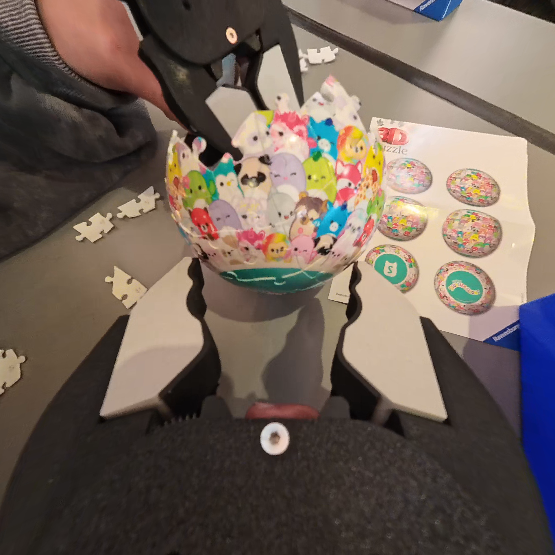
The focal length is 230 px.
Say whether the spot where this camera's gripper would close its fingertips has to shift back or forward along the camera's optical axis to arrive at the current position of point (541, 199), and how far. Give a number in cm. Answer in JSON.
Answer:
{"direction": "forward", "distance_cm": 6.5}

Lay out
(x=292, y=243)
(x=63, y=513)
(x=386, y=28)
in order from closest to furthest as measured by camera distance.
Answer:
(x=63, y=513)
(x=292, y=243)
(x=386, y=28)

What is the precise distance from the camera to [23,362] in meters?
0.197

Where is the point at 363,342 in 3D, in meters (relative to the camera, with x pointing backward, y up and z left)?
(-0.076, -0.021, -0.028)

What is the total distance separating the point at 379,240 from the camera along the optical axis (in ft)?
0.682

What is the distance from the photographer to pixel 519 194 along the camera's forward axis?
0.691ft

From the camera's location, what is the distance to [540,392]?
0.486ft

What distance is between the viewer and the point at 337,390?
0.248ft

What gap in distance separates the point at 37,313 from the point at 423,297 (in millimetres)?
337

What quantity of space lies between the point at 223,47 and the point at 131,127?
165 mm

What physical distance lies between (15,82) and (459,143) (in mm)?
376

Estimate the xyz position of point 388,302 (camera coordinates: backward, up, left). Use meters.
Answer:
(-0.093, -0.010, -0.044)

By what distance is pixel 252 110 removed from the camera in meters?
0.145

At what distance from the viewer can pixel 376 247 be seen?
20.6cm

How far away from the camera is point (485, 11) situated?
291mm

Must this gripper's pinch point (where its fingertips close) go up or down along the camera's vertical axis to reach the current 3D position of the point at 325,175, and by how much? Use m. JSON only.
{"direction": "up", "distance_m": 0.030}

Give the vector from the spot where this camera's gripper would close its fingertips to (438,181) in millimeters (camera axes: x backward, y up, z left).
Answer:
(-79, 81, -155)

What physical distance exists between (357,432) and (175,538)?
1.45 inches

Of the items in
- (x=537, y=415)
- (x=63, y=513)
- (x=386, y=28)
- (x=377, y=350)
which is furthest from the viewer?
(x=386, y=28)

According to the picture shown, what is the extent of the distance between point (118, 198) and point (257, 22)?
0.203 m

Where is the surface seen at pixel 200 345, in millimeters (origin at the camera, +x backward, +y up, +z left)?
(-74, -22, 24)

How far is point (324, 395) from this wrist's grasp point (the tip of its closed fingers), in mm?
108

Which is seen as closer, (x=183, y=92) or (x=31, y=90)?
(x=183, y=92)

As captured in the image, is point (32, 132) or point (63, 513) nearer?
point (63, 513)

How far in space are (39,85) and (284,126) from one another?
0.701 ft

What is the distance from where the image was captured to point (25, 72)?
0.533 ft
